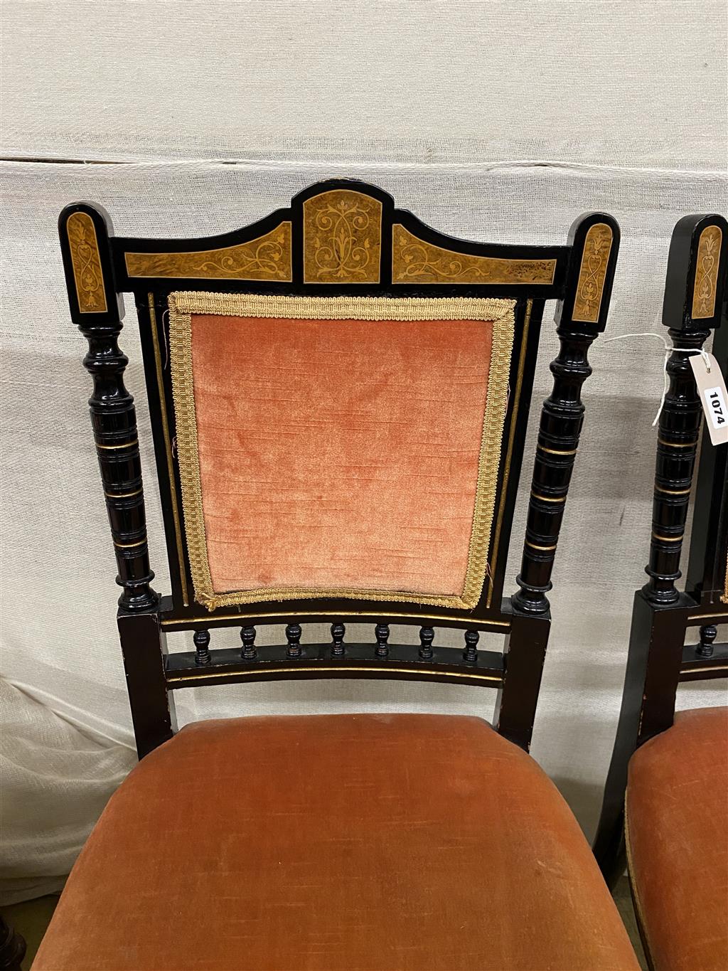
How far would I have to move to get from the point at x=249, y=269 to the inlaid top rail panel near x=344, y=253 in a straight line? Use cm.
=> 7.4 centimeters
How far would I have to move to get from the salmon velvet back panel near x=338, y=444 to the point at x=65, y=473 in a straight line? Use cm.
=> 36.5 centimeters
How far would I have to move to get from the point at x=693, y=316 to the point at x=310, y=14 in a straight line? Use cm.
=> 42.1 centimeters
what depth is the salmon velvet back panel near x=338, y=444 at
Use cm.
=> 77.6 centimeters
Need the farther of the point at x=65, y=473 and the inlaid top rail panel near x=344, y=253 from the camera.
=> the point at x=65, y=473
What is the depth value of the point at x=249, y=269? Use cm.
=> 71.1 centimeters
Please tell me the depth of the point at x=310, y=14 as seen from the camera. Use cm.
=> 80.2 centimeters
